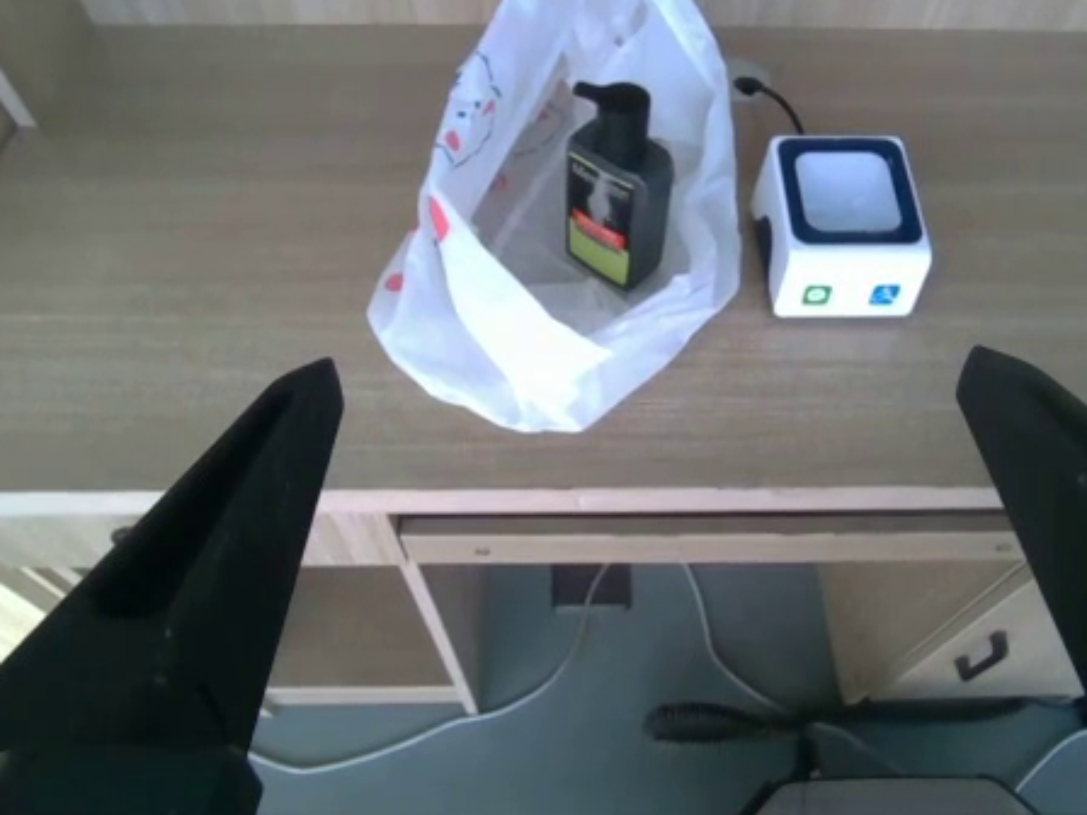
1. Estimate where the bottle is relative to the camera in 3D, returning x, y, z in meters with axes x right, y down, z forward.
[0.025, -0.143, 0.445]
